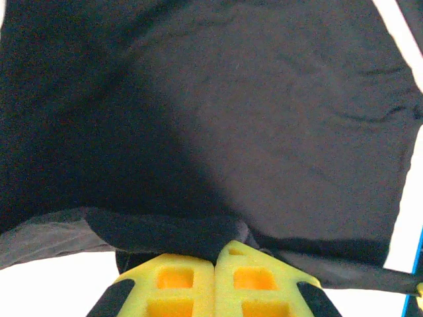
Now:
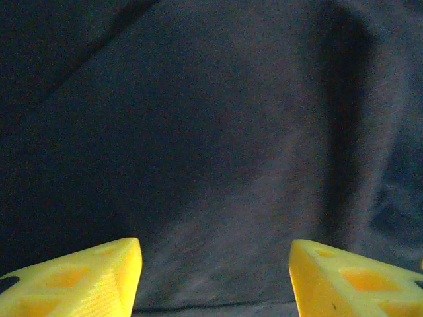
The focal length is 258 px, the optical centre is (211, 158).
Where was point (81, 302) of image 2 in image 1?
on the gripper
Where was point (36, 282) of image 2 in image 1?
on the gripper
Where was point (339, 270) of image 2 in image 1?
on the gripper
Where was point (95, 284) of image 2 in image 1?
on the gripper
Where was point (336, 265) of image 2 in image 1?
on the gripper
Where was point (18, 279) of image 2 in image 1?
on the gripper
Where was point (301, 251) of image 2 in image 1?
on the gripper
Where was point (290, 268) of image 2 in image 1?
on the gripper
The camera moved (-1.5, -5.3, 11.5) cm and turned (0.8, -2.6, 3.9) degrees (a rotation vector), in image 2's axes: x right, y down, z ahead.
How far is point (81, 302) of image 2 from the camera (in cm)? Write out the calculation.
Same point in image 1: it moves with the camera, so can't triangulate
Depth by eye ≈ 5.6 cm
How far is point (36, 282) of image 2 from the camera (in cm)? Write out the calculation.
Same point in image 1: it moves with the camera, so can't triangulate
Depth by eye ≈ 6.3 cm
